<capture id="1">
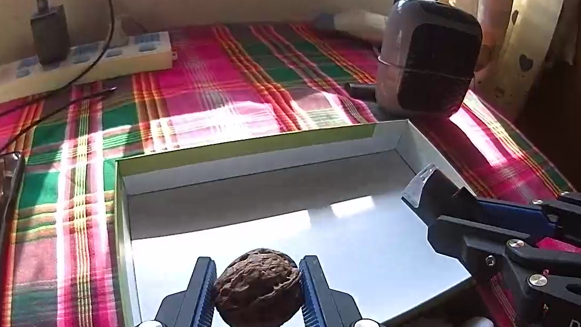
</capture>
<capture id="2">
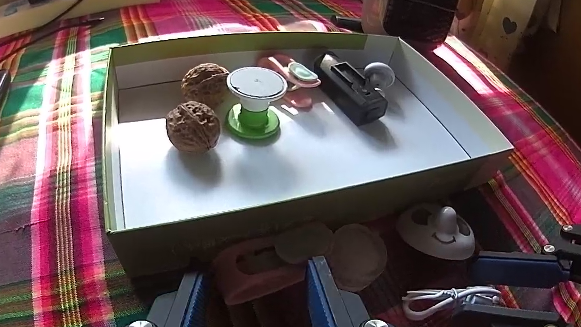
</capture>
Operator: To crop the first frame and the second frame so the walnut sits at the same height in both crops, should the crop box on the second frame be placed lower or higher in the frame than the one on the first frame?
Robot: higher
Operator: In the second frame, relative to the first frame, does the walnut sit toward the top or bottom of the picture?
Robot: top
